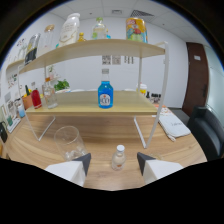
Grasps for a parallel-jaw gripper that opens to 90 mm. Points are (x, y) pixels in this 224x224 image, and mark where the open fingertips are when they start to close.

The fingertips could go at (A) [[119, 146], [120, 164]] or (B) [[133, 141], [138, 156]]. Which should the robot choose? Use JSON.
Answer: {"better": "A", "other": "misses"}

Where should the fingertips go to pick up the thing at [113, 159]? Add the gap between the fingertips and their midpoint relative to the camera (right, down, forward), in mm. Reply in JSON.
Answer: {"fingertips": [[106, 154], [133, 156]], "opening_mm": 68, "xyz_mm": [19, 108, 198]}

